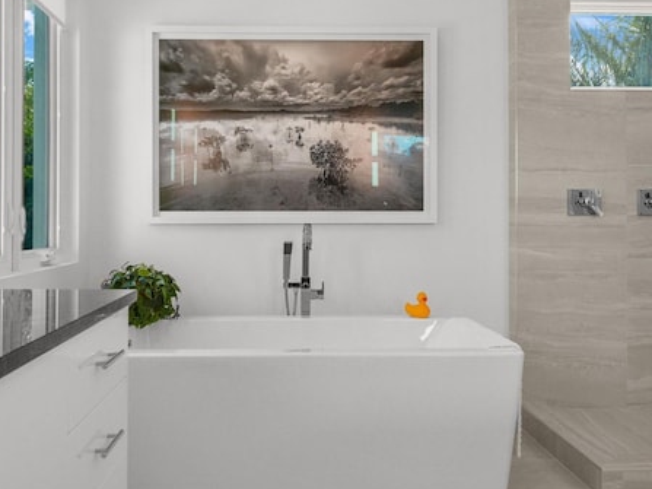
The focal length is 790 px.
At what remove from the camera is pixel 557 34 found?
394 cm

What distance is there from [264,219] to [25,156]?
3.83 ft

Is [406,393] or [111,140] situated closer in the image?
[406,393]

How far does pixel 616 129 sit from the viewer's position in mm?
3987

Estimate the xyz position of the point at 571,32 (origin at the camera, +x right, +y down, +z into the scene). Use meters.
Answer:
(1.25, -1.09, 4.11)

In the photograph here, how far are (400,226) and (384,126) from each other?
50 cm

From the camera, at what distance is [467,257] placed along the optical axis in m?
4.00

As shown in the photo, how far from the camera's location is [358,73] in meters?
3.90

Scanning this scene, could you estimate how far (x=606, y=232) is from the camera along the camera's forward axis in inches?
157

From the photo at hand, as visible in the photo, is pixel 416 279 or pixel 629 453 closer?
pixel 629 453

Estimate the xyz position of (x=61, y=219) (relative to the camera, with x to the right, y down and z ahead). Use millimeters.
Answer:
(-1241, -116, 3675)

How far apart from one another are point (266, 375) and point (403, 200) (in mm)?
1466

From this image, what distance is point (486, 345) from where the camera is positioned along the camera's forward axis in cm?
313

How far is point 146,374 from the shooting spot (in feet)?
9.04

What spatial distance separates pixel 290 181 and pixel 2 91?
1.45 meters

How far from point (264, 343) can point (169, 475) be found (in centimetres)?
101

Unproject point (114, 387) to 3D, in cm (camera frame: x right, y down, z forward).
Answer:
(-48, 33, 179)

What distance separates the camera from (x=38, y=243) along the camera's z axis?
3.44m

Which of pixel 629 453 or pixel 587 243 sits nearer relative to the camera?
pixel 629 453

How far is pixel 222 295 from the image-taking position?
3.92 meters

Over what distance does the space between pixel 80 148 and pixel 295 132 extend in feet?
3.39
